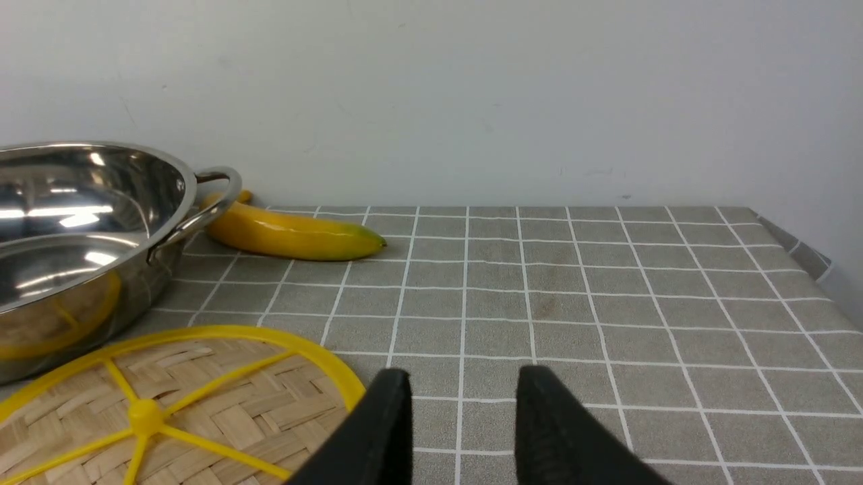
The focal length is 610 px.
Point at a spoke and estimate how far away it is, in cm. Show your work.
Pixel: (238, 372)
Opposite edges: (166, 410), (281, 353)
Apparent span = √((281 − 166)² + (410 − 353)²) = 128 px
True span ≈ 7.6 cm
Depth = focal length × true span / apparent span = 610 × 7.6 / 128 = 36.2 cm
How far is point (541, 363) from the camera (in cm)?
40.0
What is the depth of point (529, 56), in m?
0.532
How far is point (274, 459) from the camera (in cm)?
29.8
